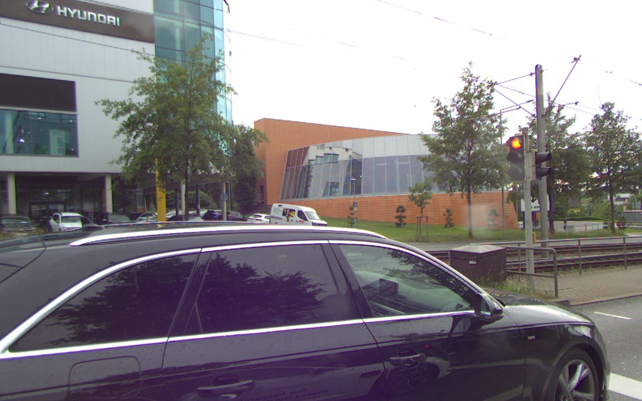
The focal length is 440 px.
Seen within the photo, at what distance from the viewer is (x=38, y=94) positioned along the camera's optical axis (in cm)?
2913

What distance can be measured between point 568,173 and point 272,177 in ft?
122

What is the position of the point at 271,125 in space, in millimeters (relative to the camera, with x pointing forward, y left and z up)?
(63887, 7261, 10415)

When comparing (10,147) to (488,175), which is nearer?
(10,147)

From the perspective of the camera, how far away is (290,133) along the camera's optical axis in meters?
66.0

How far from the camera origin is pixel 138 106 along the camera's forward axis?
23.7m

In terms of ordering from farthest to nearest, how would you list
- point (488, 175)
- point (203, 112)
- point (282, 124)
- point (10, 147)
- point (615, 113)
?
point (282, 124)
point (615, 113)
point (488, 175)
point (10, 147)
point (203, 112)

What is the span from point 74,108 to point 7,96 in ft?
12.9

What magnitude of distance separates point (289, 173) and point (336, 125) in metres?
12.4

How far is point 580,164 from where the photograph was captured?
42709 millimetres

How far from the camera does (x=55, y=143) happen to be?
2982 centimetres

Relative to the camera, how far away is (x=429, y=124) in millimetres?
40169

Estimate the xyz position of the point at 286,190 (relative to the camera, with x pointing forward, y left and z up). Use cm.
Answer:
(6484, 523, 138)

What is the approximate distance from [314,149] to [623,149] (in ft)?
114

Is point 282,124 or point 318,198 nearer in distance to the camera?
point 318,198

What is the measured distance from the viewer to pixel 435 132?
127ft

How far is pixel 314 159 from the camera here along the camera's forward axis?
2339 inches

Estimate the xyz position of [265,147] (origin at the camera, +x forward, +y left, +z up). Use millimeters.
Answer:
(63114, 8066, 7266)

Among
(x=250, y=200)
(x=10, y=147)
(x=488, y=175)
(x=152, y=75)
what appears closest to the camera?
(x=152, y=75)

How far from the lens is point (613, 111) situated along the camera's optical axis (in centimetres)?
5018

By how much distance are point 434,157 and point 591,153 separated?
2333 cm

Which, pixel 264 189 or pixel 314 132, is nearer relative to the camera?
pixel 264 189

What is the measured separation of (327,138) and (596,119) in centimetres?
3107
